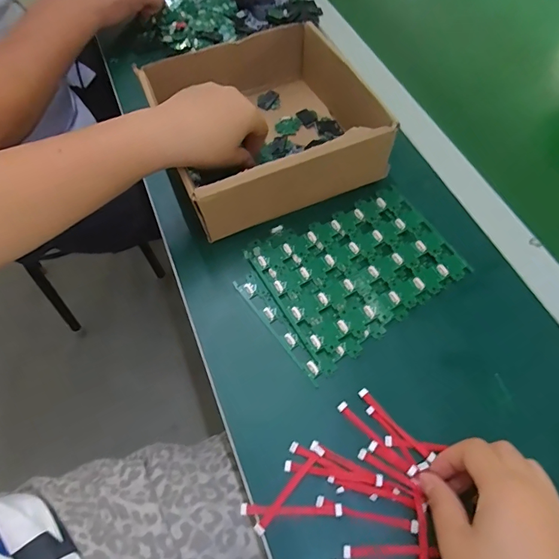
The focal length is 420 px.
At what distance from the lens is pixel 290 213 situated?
44.0 cm

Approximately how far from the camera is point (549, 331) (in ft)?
1.201

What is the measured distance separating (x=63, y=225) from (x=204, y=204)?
4.66 inches

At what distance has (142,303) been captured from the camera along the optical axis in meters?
1.175

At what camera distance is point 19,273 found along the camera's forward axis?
1.092m

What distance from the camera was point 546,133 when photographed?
3.158 feet

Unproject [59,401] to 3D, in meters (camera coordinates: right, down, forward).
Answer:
(-0.586, 0.325, 1.125)

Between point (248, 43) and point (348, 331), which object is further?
point (248, 43)

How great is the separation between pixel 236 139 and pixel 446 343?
26.3cm

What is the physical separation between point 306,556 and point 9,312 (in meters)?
1.108

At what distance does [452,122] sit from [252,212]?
87.0 cm

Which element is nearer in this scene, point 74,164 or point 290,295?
point 74,164

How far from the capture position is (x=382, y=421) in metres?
0.333

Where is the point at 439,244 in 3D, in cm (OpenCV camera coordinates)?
(15.4, -3.4, 40.9)

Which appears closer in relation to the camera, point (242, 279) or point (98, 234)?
point (242, 279)

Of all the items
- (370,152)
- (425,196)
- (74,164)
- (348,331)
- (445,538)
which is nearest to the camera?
(445,538)

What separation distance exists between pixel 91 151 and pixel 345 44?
1.374ft

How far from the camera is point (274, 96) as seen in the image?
513 mm

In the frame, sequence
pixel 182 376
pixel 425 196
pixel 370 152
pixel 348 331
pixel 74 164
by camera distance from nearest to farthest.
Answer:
pixel 74 164, pixel 348 331, pixel 370 152, pixel 425 196, pixel 182 376

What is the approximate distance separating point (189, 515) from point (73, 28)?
568 millimetres

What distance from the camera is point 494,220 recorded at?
434 mm

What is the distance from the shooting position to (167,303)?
1.149m

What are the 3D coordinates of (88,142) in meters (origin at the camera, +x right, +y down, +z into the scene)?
(-0.146, -0.105, 0.324)
